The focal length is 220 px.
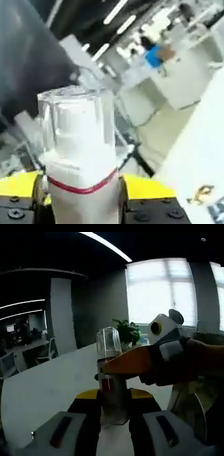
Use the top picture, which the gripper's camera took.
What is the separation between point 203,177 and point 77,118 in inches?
22.23

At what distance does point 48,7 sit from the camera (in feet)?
11.407

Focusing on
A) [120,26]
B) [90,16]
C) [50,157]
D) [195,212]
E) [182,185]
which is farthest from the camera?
[120,26]

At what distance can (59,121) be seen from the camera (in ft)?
0.289

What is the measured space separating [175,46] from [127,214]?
3.238 metres

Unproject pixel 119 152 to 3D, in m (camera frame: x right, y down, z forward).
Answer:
(0.030, 0.142, 0.770)

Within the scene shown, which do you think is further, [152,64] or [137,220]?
[152,64]

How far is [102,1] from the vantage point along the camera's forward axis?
4.663m

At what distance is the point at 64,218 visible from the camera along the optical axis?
0.101 meters

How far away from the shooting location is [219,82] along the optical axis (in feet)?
3.280

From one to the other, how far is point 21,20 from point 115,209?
2.201 ft

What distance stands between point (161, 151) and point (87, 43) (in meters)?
4.103

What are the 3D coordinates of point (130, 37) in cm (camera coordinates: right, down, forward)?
(52.7, -196.7, 564.2)

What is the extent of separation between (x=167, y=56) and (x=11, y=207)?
314.5 centimetres

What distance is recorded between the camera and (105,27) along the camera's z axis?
5.744 meters

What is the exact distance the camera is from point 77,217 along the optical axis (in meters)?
0.097

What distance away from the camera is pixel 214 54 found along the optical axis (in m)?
2.346

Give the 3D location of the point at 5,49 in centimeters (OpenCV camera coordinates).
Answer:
(-45.1, -25.9, 83.4)

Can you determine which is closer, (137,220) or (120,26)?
(137,220)

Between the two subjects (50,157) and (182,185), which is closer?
(50,157)

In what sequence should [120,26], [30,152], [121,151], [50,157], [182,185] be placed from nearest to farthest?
[50,157] → [182,185] → [121,151] → [30,152] → [120,26]

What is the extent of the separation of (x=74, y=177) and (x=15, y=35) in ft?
2.465

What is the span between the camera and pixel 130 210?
81 millimetres
